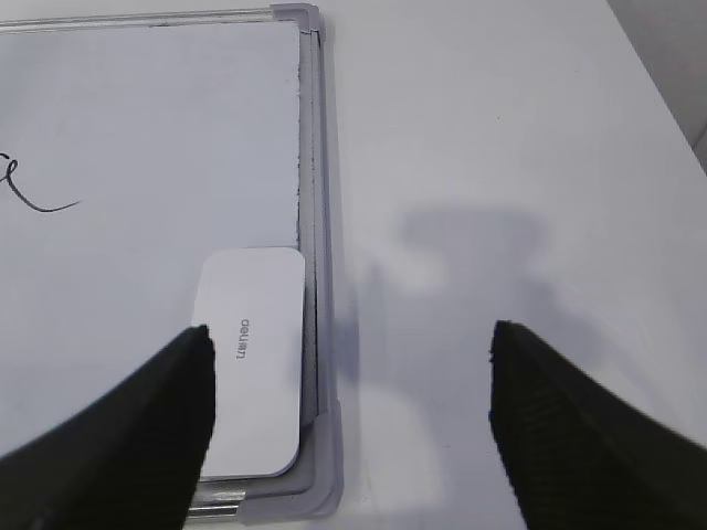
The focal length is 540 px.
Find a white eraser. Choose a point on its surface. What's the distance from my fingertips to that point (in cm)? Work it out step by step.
Where the fingertips would meet: pixel (351, 358), depth ≈ 12.1 cm
White eraser: pixel (256, 353), depth ≈ 28.1 cm
Ahead = object depth - fingertip depth = 28.1 - 12.1 = 16.0 cm
Right of the fingertips ≈ -5.0 cm
Down from the fingertips ≈ 3.1 cm
Distance = √(ahead² + right² + down²) = √(16.0² + (-5.0)² + 3.1²) = 17.0 cm
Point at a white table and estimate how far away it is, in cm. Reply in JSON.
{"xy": [497, 133], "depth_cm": 43.7}
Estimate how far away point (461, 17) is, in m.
0.535
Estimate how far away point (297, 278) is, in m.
0.312
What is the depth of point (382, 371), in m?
0.319
